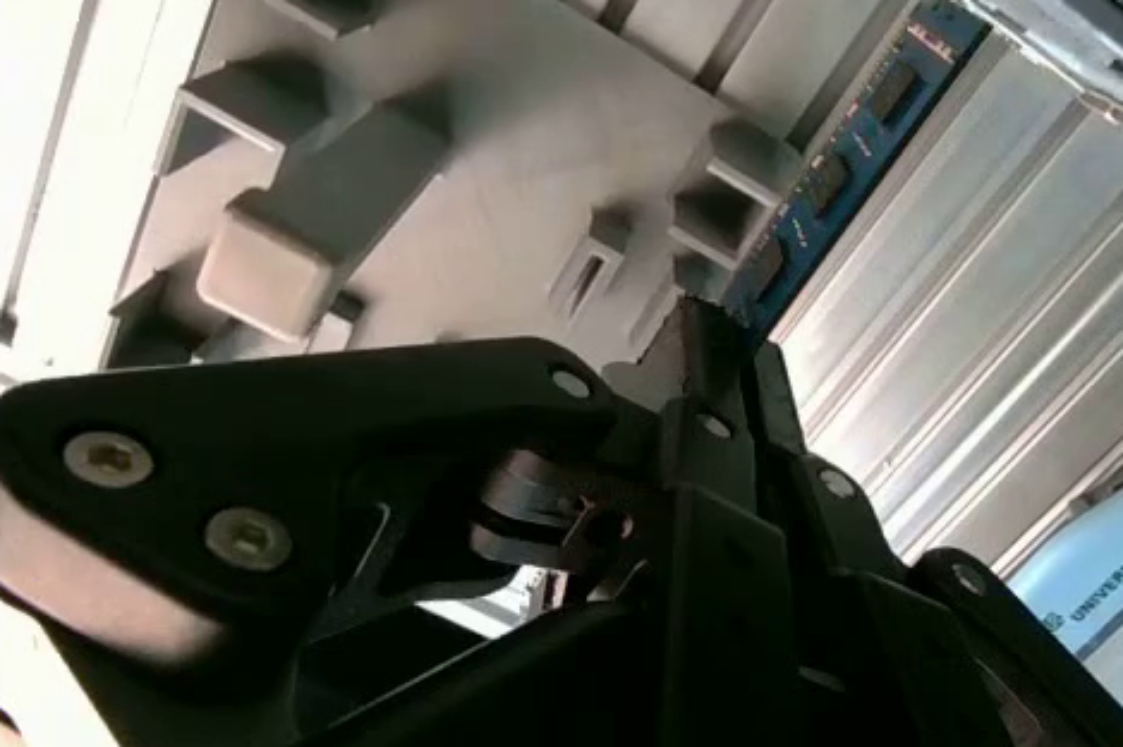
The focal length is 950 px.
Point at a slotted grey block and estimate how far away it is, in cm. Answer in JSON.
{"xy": [288, 245], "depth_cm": 22.2}
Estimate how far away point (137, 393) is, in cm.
8.4
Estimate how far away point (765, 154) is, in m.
0.33
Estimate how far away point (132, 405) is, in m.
0.08
